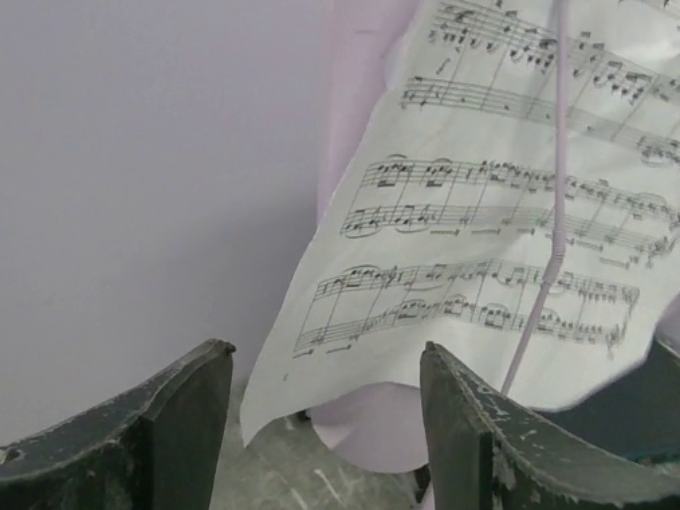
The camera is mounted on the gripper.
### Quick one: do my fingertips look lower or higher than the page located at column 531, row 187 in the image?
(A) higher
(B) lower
(B)

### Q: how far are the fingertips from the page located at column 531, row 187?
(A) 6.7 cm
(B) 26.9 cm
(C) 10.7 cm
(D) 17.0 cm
(C)

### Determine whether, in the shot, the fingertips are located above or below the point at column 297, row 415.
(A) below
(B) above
(B)

